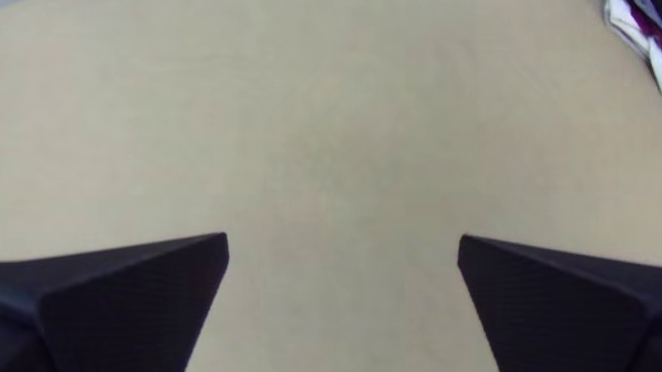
Give me the depth of the point at (511, 96).
A) 2414 mm
B) 1291 mm
C) 691 mm
D) 369 mm
=> D) 369 mm
How much farther off is the point at (596, 32) than the point at (353, 10)?
A) 35 mm
B) 16 mm
C) 77 mm
=> C) 77 mm
What is the distance between the point at (437, 27) and the point at (511, 96), measured point to point?
A) 110 mm
B) 219 mm
=> A) 110 mm
